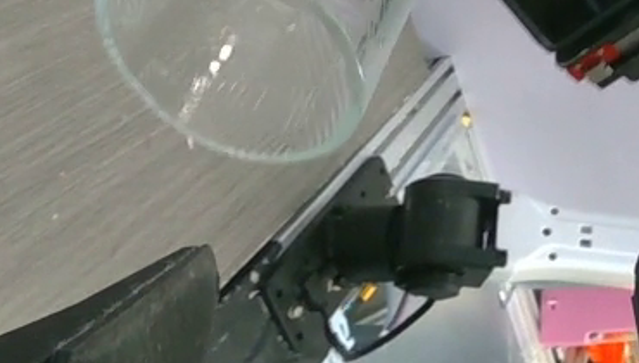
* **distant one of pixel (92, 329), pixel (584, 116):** pixel (584, 116)
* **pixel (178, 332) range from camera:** 0.133 m
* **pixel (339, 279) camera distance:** 0.616 m
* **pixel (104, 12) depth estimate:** 0.179 m
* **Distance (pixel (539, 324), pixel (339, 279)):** 0.496 m
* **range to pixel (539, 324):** 1.003 m
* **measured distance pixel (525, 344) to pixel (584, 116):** 0.329 m
